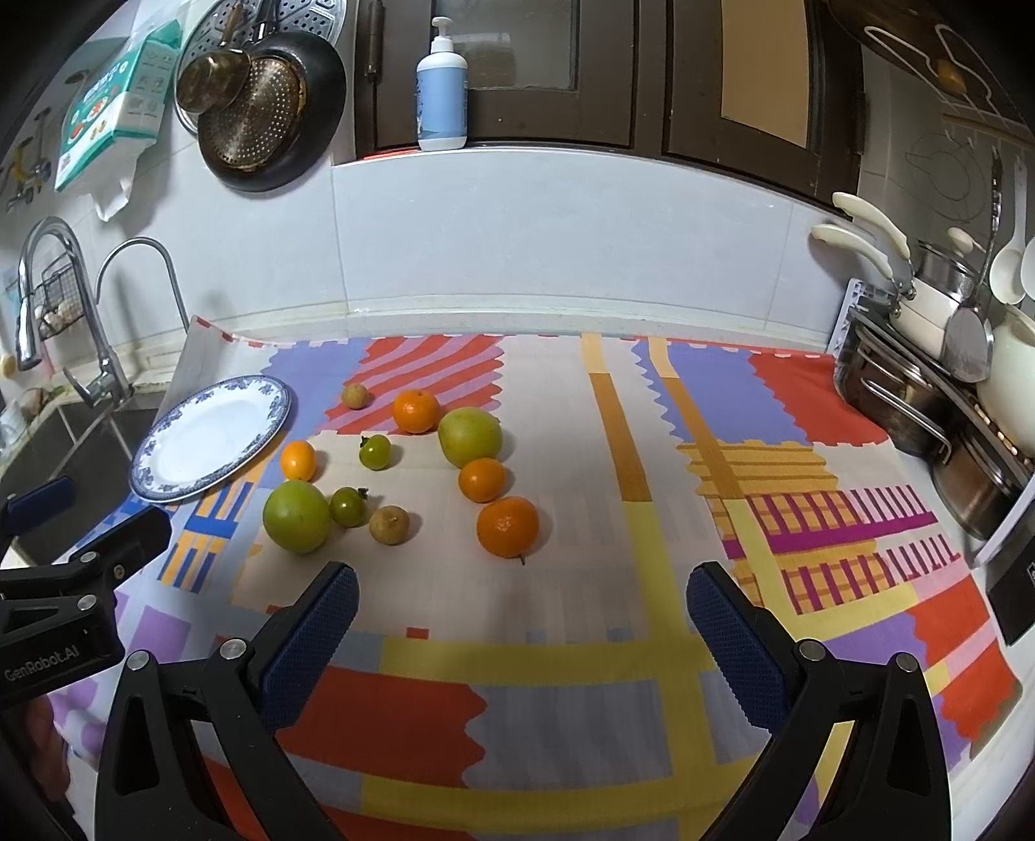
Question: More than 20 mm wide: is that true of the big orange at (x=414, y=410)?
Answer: yes

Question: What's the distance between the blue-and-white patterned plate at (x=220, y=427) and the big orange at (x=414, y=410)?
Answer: about 249 mm

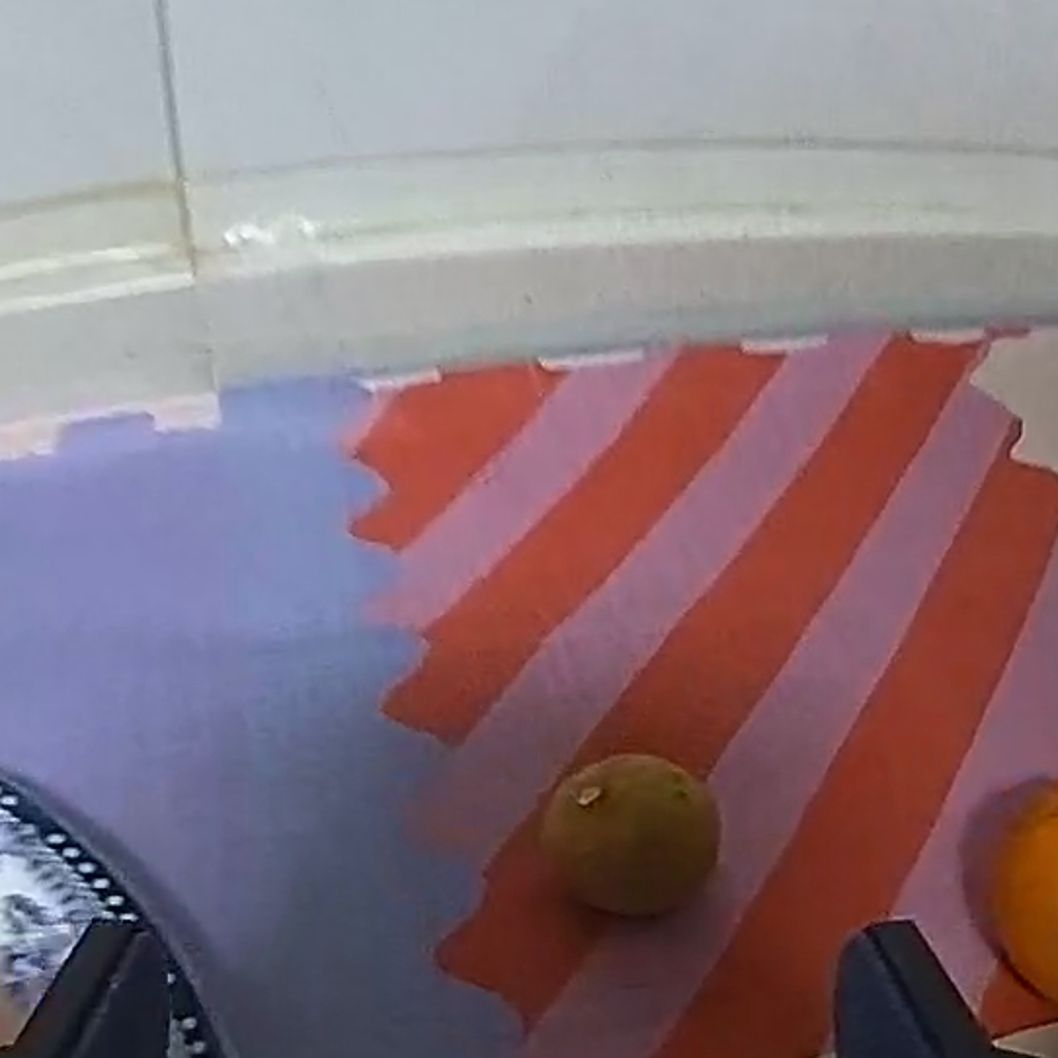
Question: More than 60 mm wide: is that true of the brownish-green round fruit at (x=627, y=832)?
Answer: no

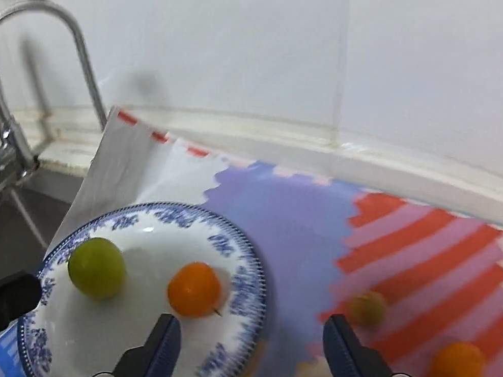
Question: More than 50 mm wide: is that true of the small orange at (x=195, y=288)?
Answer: no

